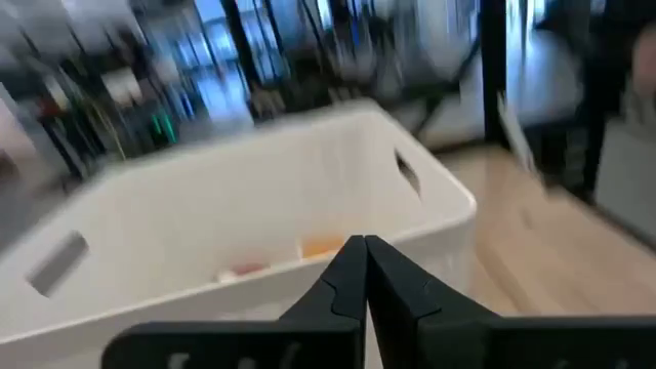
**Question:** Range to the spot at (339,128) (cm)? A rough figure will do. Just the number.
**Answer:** 44

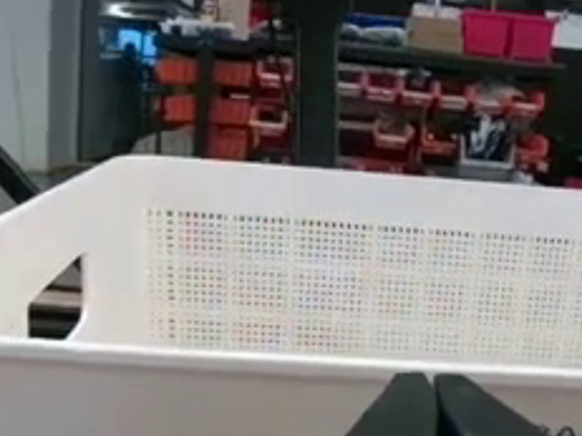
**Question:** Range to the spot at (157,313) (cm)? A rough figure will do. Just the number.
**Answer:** 40

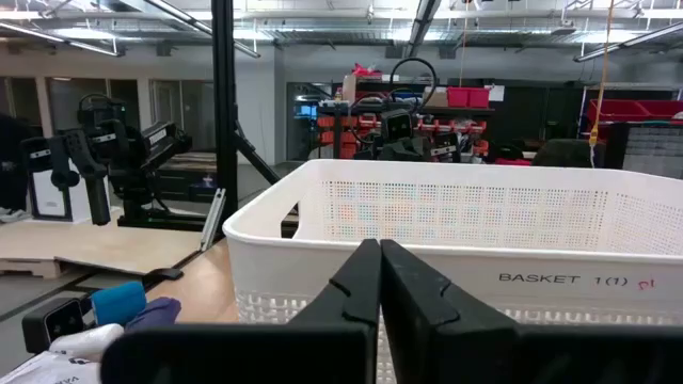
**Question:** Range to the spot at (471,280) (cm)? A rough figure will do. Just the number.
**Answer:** 13

